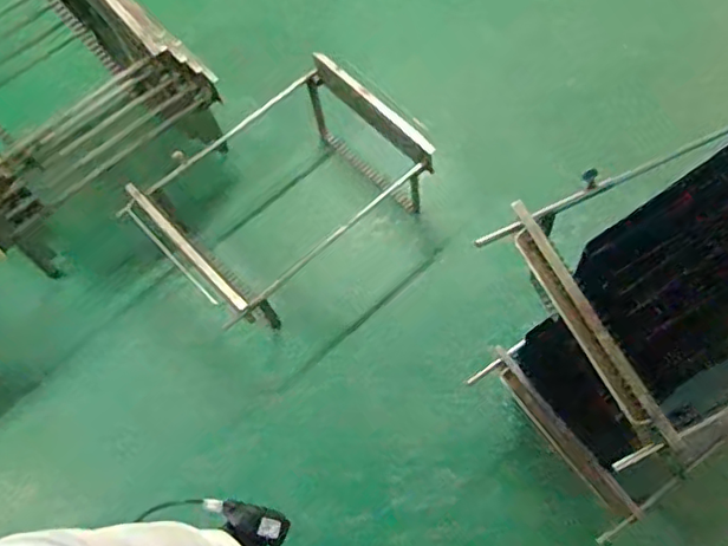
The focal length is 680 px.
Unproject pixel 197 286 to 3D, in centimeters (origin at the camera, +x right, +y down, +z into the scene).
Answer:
(-40.3, 4.1, 174.0)

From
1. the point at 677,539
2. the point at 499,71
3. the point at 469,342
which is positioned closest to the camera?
the point at 677,539

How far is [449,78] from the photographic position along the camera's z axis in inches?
95.94

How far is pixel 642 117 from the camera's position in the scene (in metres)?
2.013

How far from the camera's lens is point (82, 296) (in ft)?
5.858

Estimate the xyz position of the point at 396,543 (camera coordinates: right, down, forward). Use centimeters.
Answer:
(7.3, 59.8, 143.9)

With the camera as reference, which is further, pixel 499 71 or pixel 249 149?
pixel 499 71

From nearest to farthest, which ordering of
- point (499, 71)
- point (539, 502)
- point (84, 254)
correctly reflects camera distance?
1. point (539, 502)
2. point (84, 254)
3. point (499, 71)

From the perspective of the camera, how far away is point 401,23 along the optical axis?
2.444 m

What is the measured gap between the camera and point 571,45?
2.210m

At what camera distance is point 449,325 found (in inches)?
63.46

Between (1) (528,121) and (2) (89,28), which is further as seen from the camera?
(1) (528,121)

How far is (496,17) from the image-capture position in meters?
2.338

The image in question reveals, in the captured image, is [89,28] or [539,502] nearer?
[539,502]

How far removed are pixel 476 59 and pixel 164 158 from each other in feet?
3.750

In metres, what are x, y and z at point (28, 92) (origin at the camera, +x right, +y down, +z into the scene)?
(-0.857, -0.454, 1.939)

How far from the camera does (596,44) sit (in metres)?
2.138

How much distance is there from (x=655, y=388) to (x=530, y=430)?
0.486 meters

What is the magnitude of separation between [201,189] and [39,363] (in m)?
0.597

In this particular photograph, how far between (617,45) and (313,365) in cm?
136.0

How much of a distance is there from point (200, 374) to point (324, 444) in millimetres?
363

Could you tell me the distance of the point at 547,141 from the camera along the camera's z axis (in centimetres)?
224.0

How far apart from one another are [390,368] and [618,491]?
2.009 ft
